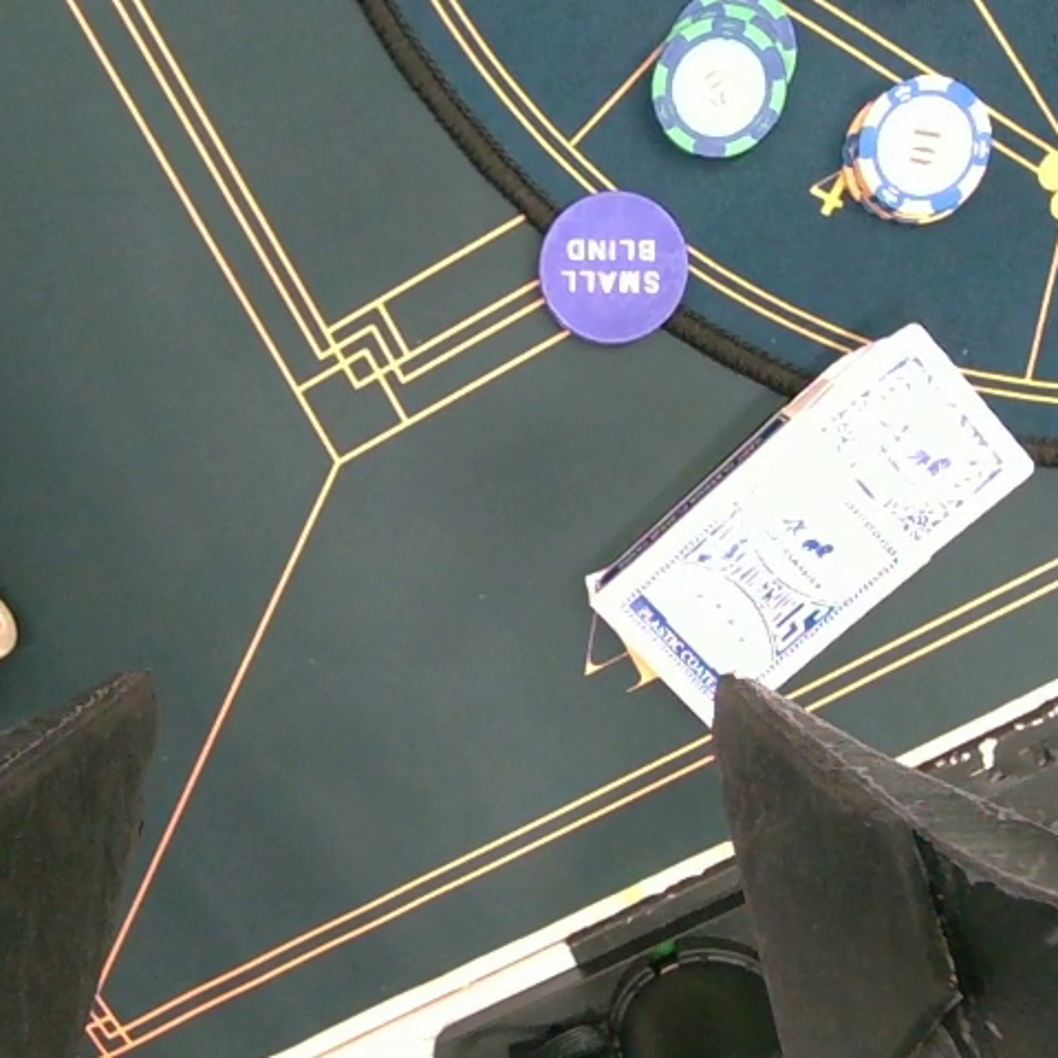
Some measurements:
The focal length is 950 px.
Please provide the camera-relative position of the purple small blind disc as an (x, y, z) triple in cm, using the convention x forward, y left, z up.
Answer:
(30.1, -4.2, 8.6)
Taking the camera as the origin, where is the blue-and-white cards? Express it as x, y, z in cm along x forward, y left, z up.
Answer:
(30.3, -10.6, 0.2)
